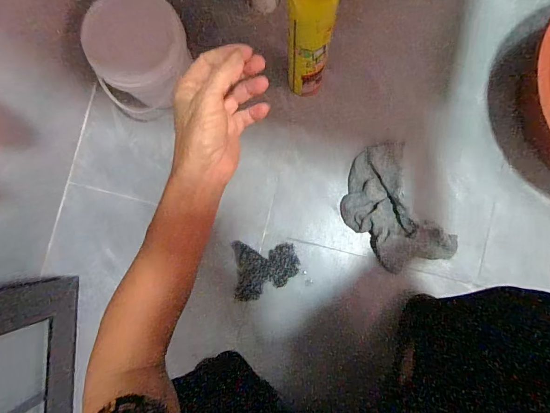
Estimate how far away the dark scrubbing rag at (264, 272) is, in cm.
65.1
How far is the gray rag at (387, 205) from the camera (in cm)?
64.8
